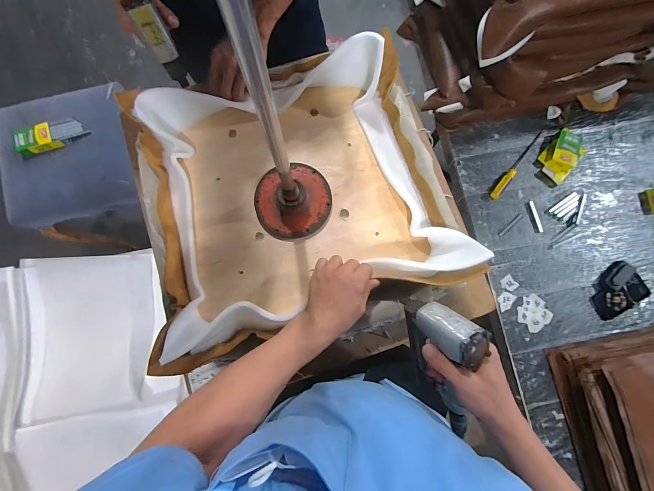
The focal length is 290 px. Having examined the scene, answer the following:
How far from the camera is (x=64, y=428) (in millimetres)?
1038

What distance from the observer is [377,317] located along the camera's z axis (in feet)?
1.699

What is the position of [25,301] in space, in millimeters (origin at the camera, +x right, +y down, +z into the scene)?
(-1073, 200, 1035)

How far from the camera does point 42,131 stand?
3.111ft

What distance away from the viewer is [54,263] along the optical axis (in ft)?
3.661

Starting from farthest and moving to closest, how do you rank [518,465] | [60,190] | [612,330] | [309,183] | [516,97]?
[60,190]
[612,330]
[516,97]
[309,183]
[518,465]

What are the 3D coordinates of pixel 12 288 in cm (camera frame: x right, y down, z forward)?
(-109.5, 15.0, 101.1)

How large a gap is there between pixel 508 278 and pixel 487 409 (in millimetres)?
647

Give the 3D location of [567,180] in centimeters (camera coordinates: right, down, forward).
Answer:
(77.2, -20.9, 93.3)

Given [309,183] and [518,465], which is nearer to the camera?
[518,465]

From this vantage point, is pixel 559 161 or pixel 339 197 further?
pixel 559 161

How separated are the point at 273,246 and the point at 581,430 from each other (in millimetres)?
974

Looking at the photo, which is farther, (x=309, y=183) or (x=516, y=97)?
(x=516, y=97)

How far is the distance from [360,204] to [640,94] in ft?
3.734

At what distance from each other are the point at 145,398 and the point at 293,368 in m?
0.968

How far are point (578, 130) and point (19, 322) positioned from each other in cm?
201.0

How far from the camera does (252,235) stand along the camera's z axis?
1.831ft

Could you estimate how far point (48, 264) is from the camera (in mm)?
1103

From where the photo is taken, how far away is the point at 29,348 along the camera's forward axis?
103.0 centimetres

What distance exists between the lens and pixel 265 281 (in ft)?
1.788

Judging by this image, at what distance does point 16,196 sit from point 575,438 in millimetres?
1857

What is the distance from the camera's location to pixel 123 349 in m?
1.208

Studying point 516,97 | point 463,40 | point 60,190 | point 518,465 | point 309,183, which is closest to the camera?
point 518,465
